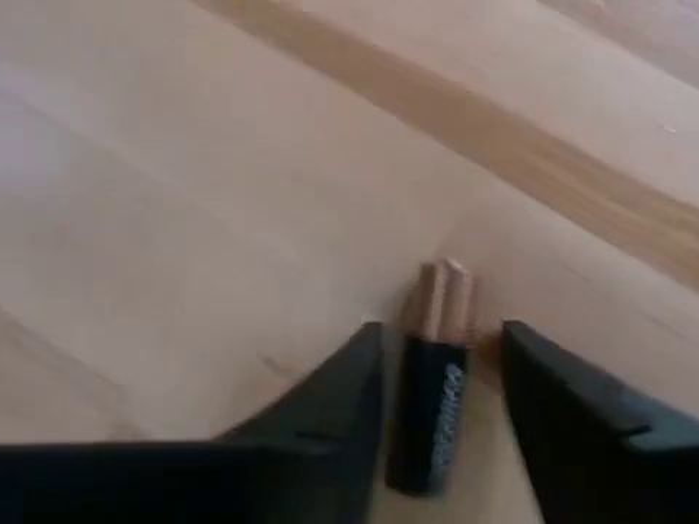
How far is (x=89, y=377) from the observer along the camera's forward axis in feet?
0.34

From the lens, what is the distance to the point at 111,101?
10.7cm

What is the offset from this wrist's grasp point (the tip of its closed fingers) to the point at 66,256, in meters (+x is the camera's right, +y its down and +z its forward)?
(-0.083, -0.020, 0.000)

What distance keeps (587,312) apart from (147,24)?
0.11m

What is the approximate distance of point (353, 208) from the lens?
3.94 inches

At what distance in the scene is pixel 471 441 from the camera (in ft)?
0.30

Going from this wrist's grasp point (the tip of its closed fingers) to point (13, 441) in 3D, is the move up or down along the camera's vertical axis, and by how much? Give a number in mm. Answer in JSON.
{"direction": "down", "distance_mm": 19}

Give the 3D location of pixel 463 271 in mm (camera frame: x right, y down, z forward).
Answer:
(23, 2, 94)

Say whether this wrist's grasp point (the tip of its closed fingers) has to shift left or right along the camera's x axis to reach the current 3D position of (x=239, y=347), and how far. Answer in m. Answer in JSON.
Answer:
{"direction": "left", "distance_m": 0.046}

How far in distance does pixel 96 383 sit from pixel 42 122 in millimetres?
57

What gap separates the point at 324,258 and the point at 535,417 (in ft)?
0.17

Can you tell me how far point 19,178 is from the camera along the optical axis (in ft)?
0.36

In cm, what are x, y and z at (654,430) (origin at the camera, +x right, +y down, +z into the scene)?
(3.9, 2.2, 5.6)

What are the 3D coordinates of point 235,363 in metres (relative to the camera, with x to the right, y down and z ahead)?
(-0.023, 0.021, 0.102)

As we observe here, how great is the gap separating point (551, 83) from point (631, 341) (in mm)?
57

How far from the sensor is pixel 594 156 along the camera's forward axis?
9.4 cm

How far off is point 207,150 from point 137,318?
0.125ft

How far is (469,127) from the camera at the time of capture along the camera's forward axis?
0.320 ft

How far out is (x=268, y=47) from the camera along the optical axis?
0.10 m

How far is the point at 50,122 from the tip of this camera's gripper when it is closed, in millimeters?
100

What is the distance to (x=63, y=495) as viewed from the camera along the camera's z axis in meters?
0.04

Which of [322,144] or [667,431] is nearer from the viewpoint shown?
[667,431]

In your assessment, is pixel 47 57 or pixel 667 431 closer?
pixel 667 431

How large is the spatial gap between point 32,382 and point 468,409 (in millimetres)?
91

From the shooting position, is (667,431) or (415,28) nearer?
(667,431)
